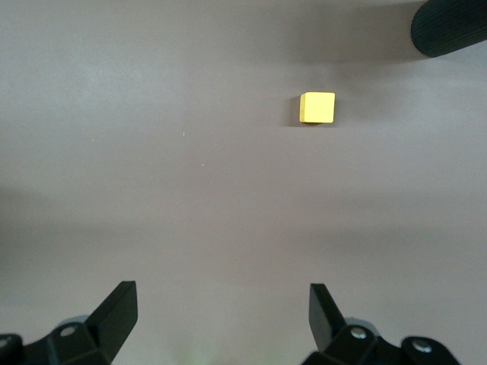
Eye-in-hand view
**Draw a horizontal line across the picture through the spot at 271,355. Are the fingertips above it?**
yes

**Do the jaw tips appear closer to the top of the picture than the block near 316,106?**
no

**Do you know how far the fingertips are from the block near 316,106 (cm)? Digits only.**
40.2

